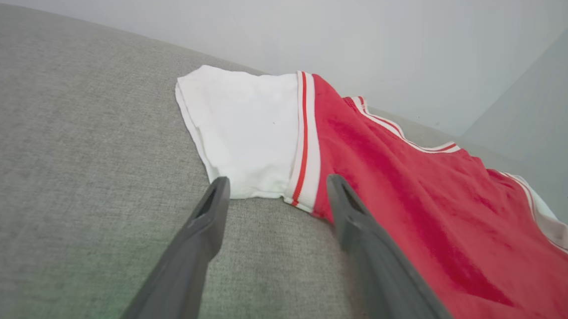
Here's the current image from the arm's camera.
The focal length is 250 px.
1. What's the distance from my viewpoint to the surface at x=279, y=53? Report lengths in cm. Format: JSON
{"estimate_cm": 44.1}
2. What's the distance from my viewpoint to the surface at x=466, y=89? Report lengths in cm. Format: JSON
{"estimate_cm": 57.9}
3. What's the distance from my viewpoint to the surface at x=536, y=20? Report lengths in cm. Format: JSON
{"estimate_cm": 48.5}
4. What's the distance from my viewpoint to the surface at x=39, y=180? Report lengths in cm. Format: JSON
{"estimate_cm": 11.8}
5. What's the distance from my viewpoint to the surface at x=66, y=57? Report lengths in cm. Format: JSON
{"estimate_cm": 19.4}
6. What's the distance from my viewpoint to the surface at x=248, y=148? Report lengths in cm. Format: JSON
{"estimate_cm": 17.8}
